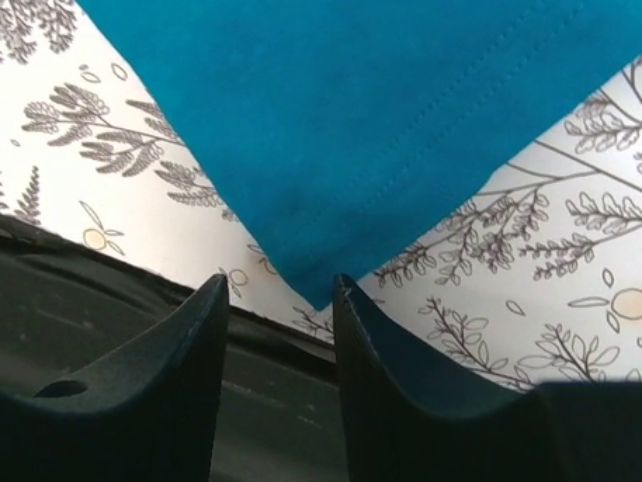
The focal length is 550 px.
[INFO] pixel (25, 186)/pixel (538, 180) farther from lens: pixel (25, 186)
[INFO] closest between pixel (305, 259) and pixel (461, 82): pixel (461, 82)
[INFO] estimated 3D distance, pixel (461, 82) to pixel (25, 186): 14.2 cm
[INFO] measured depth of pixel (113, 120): 16.1 cm
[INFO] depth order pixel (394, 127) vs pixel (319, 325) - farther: pixel (319, 325)
